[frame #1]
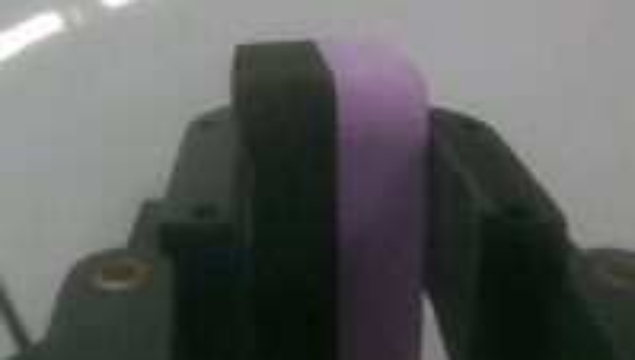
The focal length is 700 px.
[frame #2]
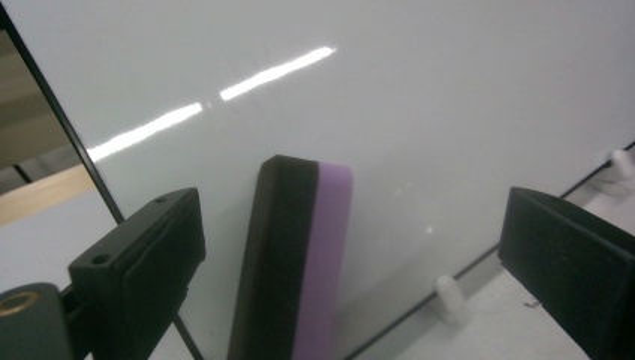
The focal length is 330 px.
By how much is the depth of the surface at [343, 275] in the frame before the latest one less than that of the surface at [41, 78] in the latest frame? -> 3.2 centimetres
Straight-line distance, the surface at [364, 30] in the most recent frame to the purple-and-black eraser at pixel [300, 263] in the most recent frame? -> about 12.8 centimetres
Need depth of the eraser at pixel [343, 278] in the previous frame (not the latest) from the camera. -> about 9.6 centimetres
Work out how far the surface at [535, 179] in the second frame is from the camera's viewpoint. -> about 20.6 centimetres
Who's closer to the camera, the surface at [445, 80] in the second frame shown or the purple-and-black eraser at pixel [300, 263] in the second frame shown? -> the purple-and-black eraser at pixel [300, 263] in the second frame shown
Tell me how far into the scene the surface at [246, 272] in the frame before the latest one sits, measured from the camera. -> about 8.7 centimetres
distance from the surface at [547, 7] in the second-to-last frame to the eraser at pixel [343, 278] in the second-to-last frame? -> about 16.5 centimetres
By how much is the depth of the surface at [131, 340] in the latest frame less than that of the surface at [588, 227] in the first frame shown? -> 16.9 centimetres
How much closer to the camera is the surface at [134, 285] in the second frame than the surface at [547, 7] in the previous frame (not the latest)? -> 16.5 centimetres
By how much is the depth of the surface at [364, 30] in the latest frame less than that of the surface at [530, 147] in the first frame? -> 5.2 centimetres
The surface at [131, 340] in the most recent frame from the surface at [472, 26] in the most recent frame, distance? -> about 22.3 centimetres
